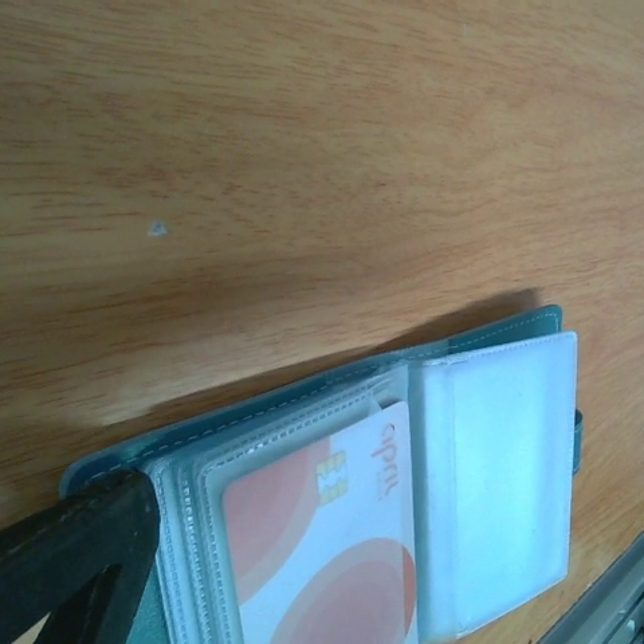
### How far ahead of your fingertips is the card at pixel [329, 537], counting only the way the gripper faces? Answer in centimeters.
1.7 centimetres

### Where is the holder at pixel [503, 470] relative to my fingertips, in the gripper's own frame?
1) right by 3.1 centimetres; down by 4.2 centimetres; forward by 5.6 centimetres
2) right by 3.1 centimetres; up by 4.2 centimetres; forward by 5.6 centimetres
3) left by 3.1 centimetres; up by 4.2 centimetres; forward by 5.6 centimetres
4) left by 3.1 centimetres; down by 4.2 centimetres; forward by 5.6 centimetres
1

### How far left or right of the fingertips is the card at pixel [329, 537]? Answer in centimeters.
left by 1.7 centimetres

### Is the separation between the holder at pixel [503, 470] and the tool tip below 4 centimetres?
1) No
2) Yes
1

